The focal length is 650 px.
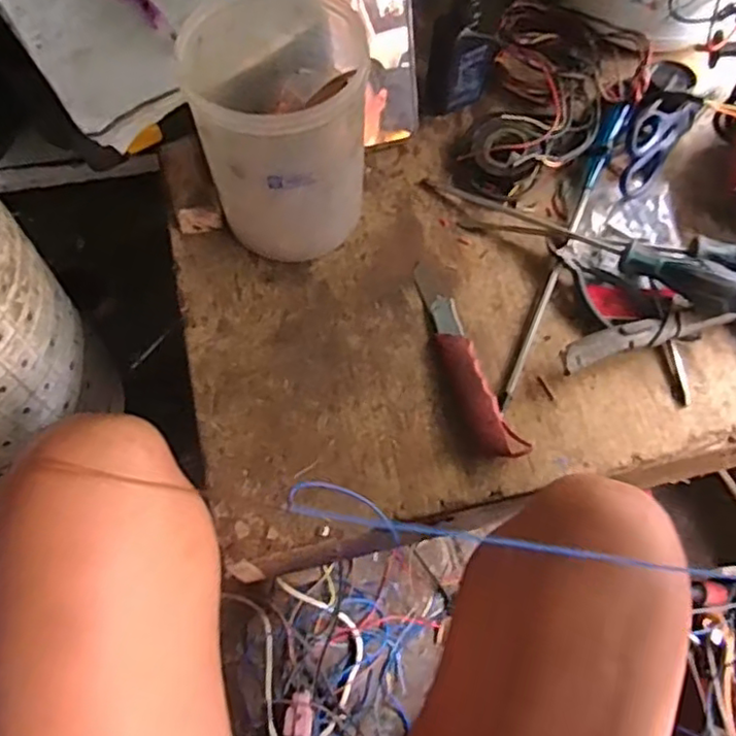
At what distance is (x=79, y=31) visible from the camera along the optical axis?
60.1cm

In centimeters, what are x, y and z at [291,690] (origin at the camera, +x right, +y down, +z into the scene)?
(-8.5, 35.5, 71.6)

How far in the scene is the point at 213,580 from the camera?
0.462m

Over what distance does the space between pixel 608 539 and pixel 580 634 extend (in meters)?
0.060

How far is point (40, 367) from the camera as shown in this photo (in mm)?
614

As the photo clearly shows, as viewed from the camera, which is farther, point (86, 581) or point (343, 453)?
point (343, 453)

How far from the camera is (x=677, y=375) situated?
0.542 m

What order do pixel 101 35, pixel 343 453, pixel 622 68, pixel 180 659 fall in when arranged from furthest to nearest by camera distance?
pixel 622 68 > pixel 101 35 > pixel 343 453 > pixel 180 659

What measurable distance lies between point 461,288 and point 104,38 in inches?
15.67

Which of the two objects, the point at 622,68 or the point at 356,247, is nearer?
the point at 356,247

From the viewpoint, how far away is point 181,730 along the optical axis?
0.422m

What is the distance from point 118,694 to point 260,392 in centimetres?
23.5

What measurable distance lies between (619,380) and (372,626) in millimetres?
419

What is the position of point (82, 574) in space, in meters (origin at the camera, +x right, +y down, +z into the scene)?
(-0.176, 0.128, 0.401)

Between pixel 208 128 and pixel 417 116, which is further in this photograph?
pixel 417 116

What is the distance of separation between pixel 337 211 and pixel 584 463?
28.6cm

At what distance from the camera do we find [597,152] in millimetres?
627

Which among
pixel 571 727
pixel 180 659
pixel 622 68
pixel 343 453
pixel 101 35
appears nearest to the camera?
pixel 571 727

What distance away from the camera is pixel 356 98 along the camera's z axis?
0.462 m

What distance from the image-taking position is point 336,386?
0.541m

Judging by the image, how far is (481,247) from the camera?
1.981ft

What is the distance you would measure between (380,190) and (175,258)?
20.5 cm

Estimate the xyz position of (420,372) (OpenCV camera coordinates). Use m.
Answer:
(0.044, 0.004, 0.546)
